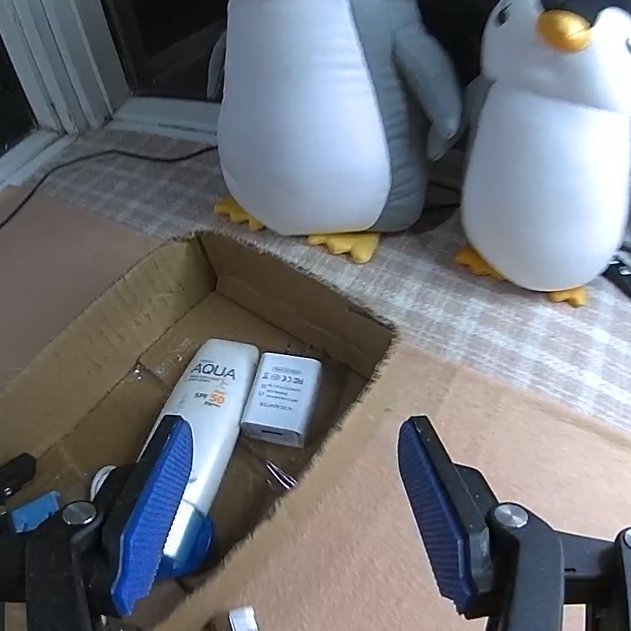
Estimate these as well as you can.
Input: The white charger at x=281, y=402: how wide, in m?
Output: approximately 0.036 metres
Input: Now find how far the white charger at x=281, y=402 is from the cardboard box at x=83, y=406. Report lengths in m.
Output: approximately 0.143 metres
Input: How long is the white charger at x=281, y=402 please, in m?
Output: approximately 0.051 metres
